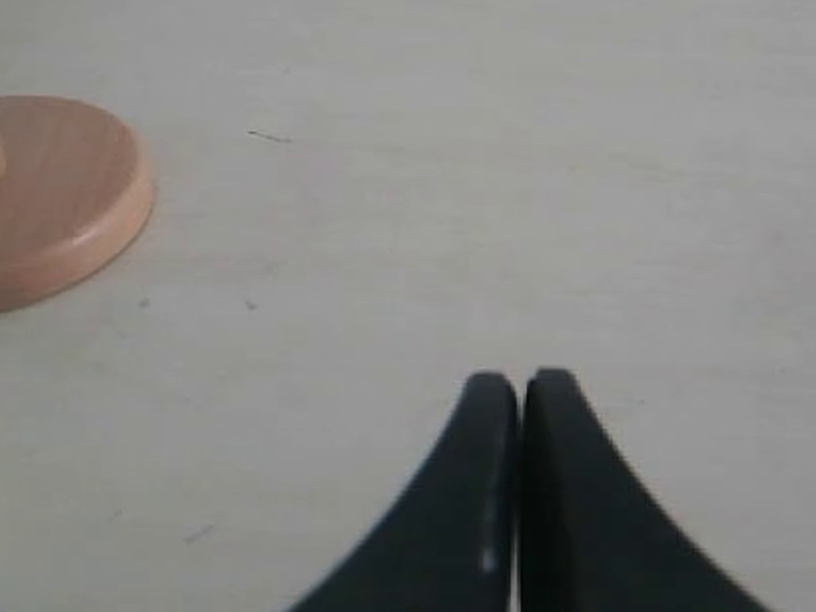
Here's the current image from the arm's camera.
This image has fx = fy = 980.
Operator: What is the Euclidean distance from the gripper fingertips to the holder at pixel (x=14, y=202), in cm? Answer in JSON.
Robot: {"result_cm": 33.6}
